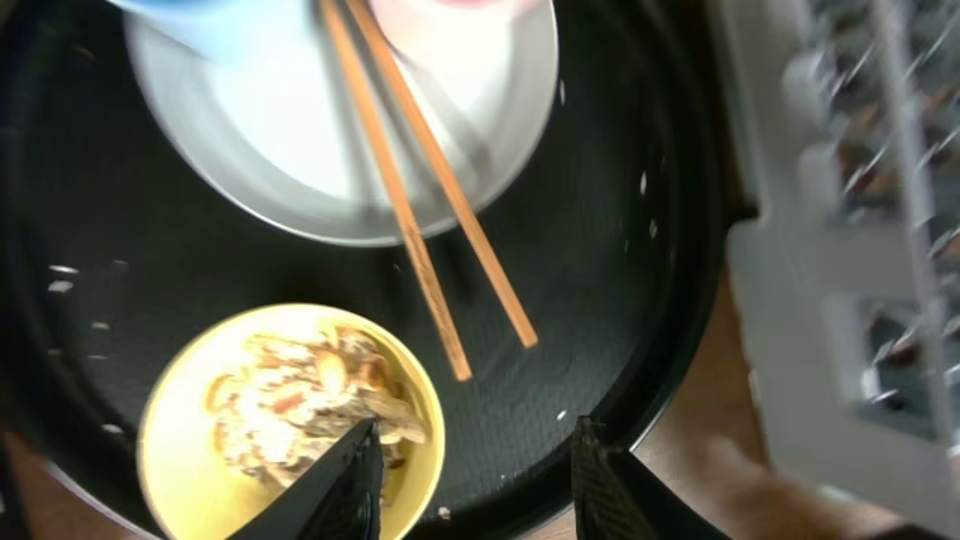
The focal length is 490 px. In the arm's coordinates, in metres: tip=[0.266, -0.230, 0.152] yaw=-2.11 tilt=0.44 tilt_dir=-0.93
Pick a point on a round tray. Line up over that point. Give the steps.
Round tray: pixel (141, 260)
Going straight down, the gripper lands at: (424, 319)
Offset right in the picture: about -0.134 m
Offset up in the picture: about 0.031 m
Picture right, in the arm's axes = (cos(yaw), sin(yaw)) = (cos(-2.11), sin(-2.11)) = (-0.513, -0.858)
Picture up, in the arm's axes = (-sin(yaw), cos(yaw)) = (0.858, -0.513)
Move = offset right * picture right + offset up * picture up = -0.134 * (-0.513, -0.858) + 0.031 * (0.858, -0.513) = (0.095, 0.099) m
Goal = tip + move = (0.266, -0.230) + (0.095, 0.099) = (0.361, -0.131) m
Length of the move = sqrt(0.095^2 + 0.099^2) = 0.137 m
Already lined up (within 0.02 m)? 0.137 >= 0.02, so no
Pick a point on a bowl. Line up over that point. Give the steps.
Bowl: pixel (204, 497)
Going straight down, the gripper lands at: (424, 319)
Offset right in the picture: about -0.096 m
Offset up in the picture: about -0.071 m
Picture right, in the arm's axes = (cos(yaw), sin(yaw)) = (cos(-2.11), sin(-2.11)) = (-0.513, -0.858)
Picture up, in the arm's axes = (-sin(yaw), cos(yaw)) = (0.858, -0.513)
Move = offset right * picture right + offset up * picture up = -0.096 * (-0.513, -0.858) + (-0.071) * (0.858, -0.513) = (-0.012, 0.119) m
Goal = tip + move = (0.266, -0.230) + (-0.012, 0.119) = (0.254, -0.111) m
Length of the move = sqrt((-0.012)^2 + 0.119^2) = 0.120 m
Already lined up (within 0.02 m)? 0.120 >= 0.02, so no
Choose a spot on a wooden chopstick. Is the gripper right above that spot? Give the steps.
Wooden chopstick: pixel (351, 65)
Going straight down, the gripper lands at: (424, 319)
Offset right in the picture: about -0.034 m
Offset up in the picture: about 0.122 m
Picture right, in the arm's axes = (cos(yaw), sin(yaw)) = (cos(-2.11), sin(-2.11)) = (-0.513, -0.858)
Picture up, in the arm's axes = (-sin(yaw), cos(yaw)) = (0.858, -0.513)
Move = offset right * picture right + offset up * picture up = -0.034 * (-0.513, -0.858) + 0.122 * (0.858, -0.513) = (0.122, -0.033) m
Goal = tip + move = (0.266, -0.230) + (0.122, -0.033) = (0.388, -0.263) m
Length of the move = sqrt(0.122^2 + (-0.033)^2) = 0.126 m
Lined up (within 0.02 m)? 0.126 >= 0.02, so no
